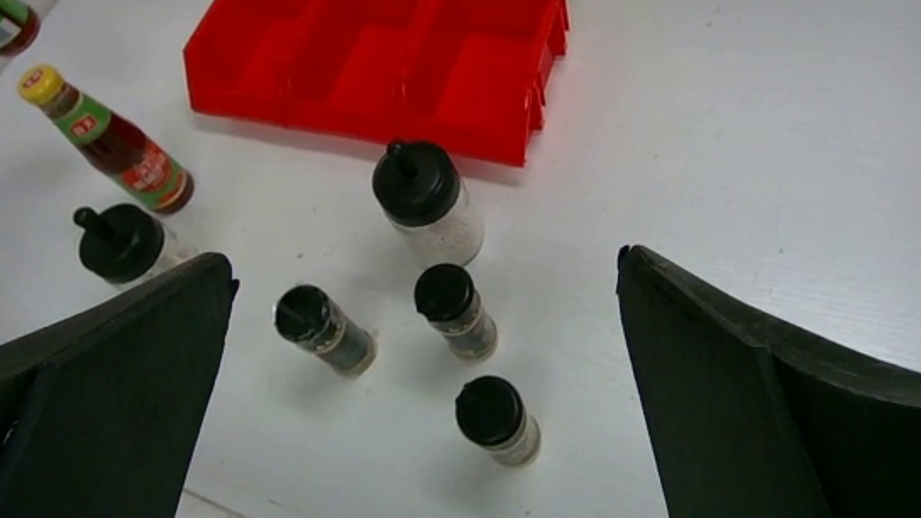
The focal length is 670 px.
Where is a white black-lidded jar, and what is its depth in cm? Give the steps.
Pixel: (419, 188)
Edge pixels: (394, 224), (463, 182)
Span in pixels = √((463 − 394)² + (224 − 182)²) = 81 px
True span ≈ 5.9 cm
Distance = focal length × true span / span in pixels = 670 × 5.9 / 81 = 48.8 cm
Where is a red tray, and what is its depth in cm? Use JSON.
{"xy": [381, 51], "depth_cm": 70.2}
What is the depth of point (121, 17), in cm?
84.8
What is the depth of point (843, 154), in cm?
53.1
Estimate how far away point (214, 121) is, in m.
0.714
